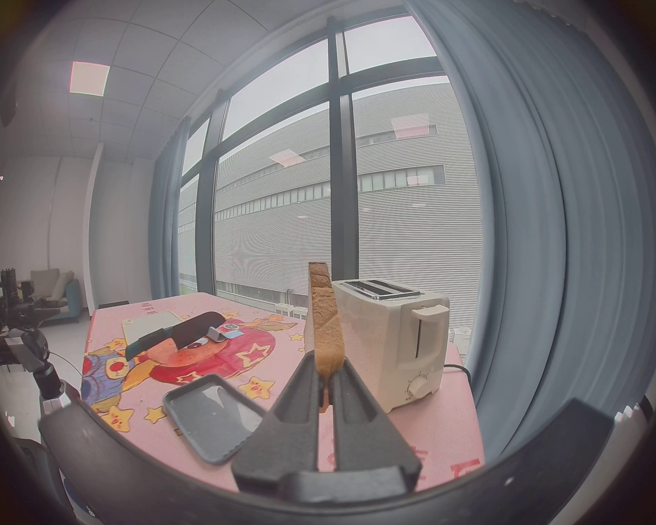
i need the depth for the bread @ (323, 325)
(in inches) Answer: 3.2 in
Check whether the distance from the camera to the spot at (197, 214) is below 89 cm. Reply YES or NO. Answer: NO
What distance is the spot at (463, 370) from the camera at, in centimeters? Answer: 25.7 cm
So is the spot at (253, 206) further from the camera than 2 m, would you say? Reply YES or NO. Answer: NO
